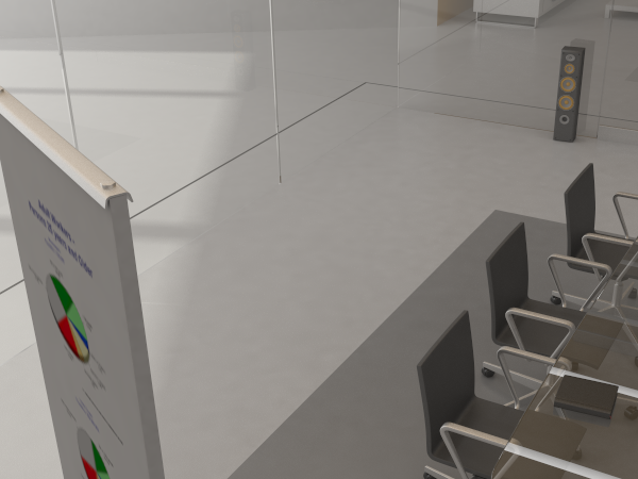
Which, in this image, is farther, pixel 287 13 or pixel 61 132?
pixel 287 13

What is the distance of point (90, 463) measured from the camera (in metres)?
2.01

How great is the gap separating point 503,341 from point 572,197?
0.93m

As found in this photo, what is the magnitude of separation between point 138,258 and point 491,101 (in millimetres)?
3484

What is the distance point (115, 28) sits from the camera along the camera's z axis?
16.3ft

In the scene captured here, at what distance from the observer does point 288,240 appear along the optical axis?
5927mm

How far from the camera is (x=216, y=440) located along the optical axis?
4166 millimetres

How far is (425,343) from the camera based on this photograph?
4815mm

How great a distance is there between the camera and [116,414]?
5.58 ft

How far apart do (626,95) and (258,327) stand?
3670 millimetres

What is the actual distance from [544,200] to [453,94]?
1794 millimetres

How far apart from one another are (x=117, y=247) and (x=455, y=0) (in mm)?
6504

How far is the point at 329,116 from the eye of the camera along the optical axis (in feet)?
23.5

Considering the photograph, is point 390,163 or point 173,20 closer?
point 173,20

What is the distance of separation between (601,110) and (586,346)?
4180 millimetres

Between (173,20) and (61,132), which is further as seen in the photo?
(173,20)

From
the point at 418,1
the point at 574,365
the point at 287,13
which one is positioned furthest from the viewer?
the point at 418,1

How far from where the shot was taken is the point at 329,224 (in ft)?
20.1

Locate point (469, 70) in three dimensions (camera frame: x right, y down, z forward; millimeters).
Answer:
(1213, -1357, 7670)

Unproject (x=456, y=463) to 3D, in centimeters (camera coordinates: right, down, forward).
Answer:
(47, 77, 324)

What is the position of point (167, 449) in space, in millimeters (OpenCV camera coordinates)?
(-667, 924, 4115)

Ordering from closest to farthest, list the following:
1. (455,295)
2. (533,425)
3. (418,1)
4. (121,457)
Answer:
(121,457), (533,425), (455,295), (418,1)

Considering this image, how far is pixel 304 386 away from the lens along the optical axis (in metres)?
4.51
